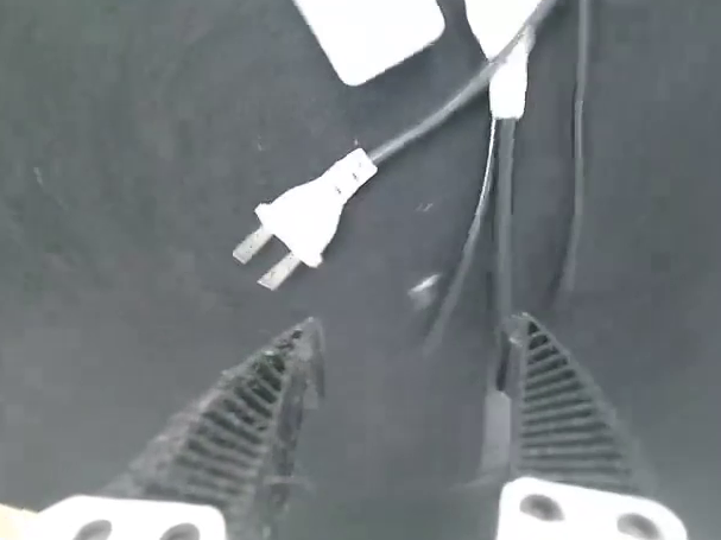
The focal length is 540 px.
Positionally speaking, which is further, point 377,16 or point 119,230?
point 119,230

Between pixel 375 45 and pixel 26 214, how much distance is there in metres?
0.116

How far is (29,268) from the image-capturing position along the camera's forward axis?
17.0 cm

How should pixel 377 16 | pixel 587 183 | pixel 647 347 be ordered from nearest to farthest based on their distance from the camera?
pixel 377 16 → pixel 587 183 → pixel 647 347

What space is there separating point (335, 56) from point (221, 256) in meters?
0.072

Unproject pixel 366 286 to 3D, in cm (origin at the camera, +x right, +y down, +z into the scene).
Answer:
(0.2, 0.6, 18.6)

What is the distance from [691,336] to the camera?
210 mm

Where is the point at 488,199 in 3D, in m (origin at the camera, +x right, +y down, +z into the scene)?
(0.043, -0.023, 0.180)

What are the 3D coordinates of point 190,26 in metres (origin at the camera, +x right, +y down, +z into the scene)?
(-0.048, -0.069, 0.154)

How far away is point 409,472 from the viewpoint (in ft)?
0.702

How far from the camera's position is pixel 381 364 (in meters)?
0.197

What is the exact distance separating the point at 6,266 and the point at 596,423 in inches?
6.74

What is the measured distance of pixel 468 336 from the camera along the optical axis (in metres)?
0.198

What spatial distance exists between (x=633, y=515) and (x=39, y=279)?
6.78 inches

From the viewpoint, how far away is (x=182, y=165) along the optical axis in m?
0.166

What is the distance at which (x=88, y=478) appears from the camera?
0.197 m

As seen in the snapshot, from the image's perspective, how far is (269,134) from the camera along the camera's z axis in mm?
166

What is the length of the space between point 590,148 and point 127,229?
0.501ft

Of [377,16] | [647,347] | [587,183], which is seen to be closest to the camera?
[377,16]

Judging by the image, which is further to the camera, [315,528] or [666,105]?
[315,528]

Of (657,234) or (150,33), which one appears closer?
(150,33)

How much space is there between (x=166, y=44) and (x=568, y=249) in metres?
0.146

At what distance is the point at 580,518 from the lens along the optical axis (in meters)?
0.073
